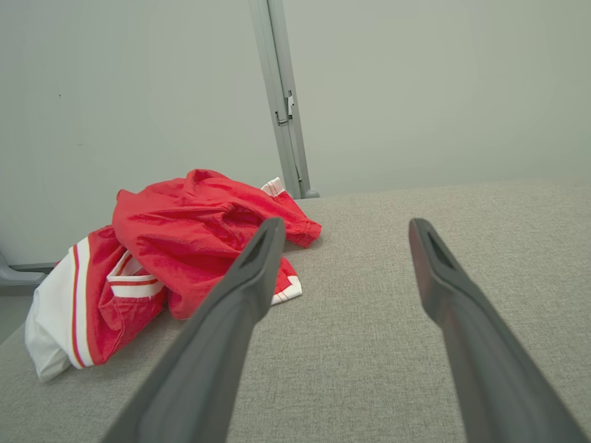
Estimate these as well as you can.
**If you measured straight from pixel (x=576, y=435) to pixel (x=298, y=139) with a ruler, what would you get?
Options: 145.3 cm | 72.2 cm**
72.2 cm

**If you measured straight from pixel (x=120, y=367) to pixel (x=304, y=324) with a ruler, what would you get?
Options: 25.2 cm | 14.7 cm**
14.7 cm

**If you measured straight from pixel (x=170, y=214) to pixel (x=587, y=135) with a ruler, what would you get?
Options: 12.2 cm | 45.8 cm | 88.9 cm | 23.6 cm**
88.9 cm

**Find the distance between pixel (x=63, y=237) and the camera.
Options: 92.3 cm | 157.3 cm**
92.3 cm

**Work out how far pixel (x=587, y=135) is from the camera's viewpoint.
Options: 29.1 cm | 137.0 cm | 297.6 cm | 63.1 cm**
63.1 cm

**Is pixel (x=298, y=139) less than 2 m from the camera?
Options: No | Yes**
Yes

